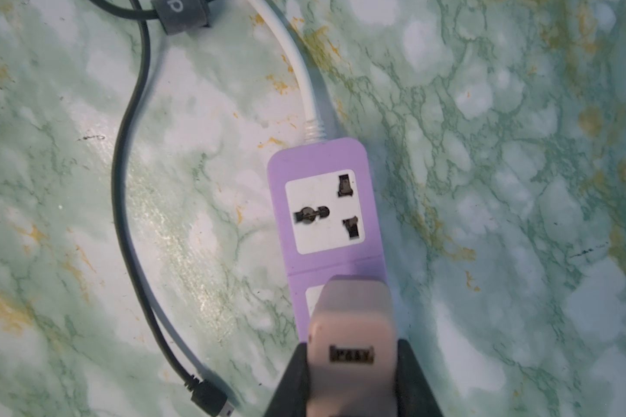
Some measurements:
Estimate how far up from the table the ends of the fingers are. approx. 7.4 cm
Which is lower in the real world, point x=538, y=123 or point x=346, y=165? point x=538, y=123
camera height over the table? approx. 16.4 cm
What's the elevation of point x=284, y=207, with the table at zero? approx. 3.0 cm
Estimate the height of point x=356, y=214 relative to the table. approx. 3.0 cm
